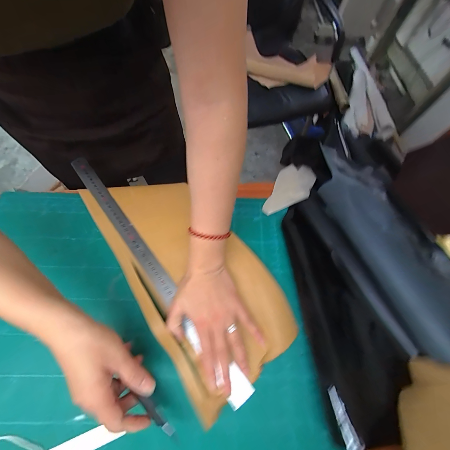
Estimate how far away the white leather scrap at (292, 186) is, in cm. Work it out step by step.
Opposite edges: (293, 164), (267, 215)
Physical size ≈ 11.3 cm
Apparent size = √((293 − 267)² + (215 − 164)²) = 57 px
Focal length ≈ 210 px
Distance = focal length × physical size / apparent size = 210 × 11.3 / 57 = 41.6 cm
